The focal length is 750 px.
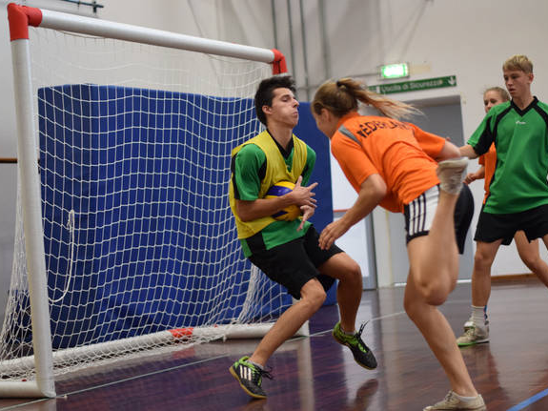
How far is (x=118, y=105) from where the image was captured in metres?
6.03

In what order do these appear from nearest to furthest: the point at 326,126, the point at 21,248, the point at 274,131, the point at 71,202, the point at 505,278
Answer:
the point at 326,126
the point at 274,131
the point at 21,248
the point at 71,202
the point at 505,278

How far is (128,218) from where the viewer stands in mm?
6061

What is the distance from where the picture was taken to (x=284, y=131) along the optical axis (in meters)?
3.93

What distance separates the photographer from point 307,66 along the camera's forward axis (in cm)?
1050

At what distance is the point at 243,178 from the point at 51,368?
1.45 metres

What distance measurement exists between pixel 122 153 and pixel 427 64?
526 cm

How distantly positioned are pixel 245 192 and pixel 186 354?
1.98 metres

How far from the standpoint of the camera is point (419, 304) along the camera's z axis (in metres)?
2.78

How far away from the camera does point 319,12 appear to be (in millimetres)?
10442

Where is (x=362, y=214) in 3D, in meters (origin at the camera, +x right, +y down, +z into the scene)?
(0.34, 0.03, 2.85)

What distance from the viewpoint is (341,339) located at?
3.96 metres

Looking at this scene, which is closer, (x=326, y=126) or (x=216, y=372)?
(x=326, y=126)

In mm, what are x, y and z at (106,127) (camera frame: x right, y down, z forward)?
(-1319, -614, 5922)

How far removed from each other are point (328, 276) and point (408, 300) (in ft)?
3.61

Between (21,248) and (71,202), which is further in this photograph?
(71,202)

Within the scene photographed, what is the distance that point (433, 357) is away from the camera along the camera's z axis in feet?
14.0

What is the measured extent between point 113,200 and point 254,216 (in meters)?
2.54

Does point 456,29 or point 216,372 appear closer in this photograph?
point 216,372

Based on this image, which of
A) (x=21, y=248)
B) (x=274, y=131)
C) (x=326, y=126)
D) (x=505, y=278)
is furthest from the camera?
(x=505, y=278)

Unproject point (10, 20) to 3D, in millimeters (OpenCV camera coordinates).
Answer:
(-1402, -982, 4002)

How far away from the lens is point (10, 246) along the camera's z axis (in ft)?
24.0

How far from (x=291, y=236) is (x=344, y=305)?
1.66 feet
